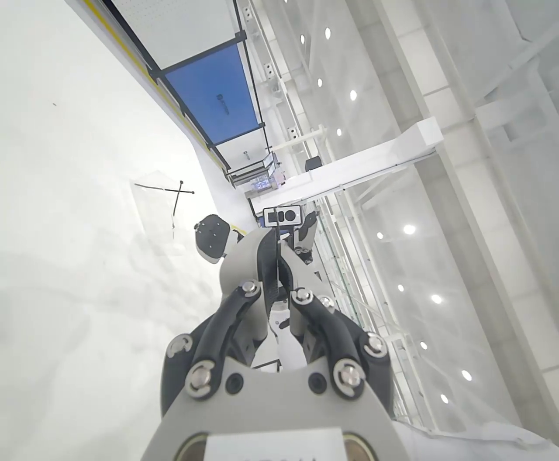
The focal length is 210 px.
Prompt: Determine whether point <163, 335> or point <431, 206> is closer to the camera.
A: point <163, 335>
B: point <431, 206>
Response: A: point <163, 335>

Prompt: Determine whether point <374, 286> or point <203, 211> is closer to the camera.
A: point <203, 211>
B: point <374, 286>
Response: A: point <203, 211>

Prompt: Determine whether point <416, 29> or point <68, 209> is closer to the camera.
A: point <68, 209>
B: point <416, 29>
Response: A: point <68, 209>

Prompt: From the camera's point of view, is point <468, 205> more than 3.7m away?
A: Yes
B: No
Response: B: No

Prompt: Estimate the true distance between point <374, 286> and point <163, 335>.
A: 5.21m
B: 11.25m
Response: A: 5.21m

Prompt: Give an estimate of the distance between point <203, 211> and point <416, 29>.
A: 3.57m
B: 5.26m
C: 2.42m
Response: A: 3.57m

